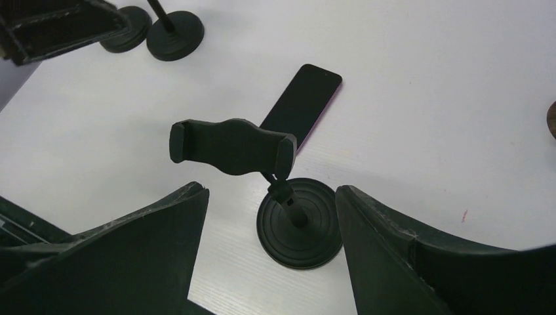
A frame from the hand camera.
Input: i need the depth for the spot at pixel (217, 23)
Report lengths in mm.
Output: Depth: 529 mm.
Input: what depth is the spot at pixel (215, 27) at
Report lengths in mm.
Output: Approximately 525 mm.
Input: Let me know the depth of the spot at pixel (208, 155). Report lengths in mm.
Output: About 183 mm.
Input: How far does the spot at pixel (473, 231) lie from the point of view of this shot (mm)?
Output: The depth is 318 mm.
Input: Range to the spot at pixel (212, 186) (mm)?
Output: Maybe 400 mm.
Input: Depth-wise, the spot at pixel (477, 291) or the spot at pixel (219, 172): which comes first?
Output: It looks like the spot at pixel (477, 291) is nearer.
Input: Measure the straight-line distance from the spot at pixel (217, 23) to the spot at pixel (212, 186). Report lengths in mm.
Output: My estimate is 319 mm.
